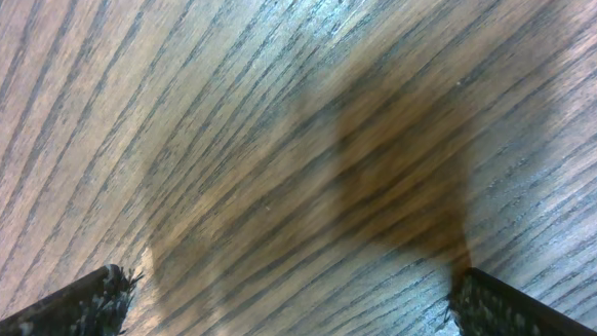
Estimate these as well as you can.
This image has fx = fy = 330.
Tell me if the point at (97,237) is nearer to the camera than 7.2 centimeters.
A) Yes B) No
B)
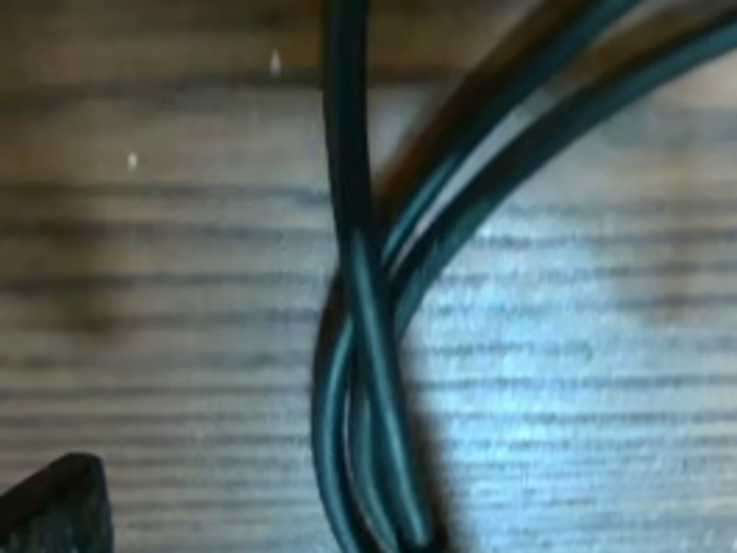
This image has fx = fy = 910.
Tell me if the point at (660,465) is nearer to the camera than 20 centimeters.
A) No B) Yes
B)
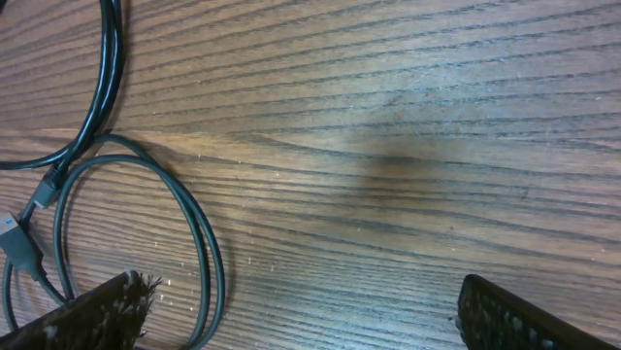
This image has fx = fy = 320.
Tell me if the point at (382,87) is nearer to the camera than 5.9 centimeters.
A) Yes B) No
B)
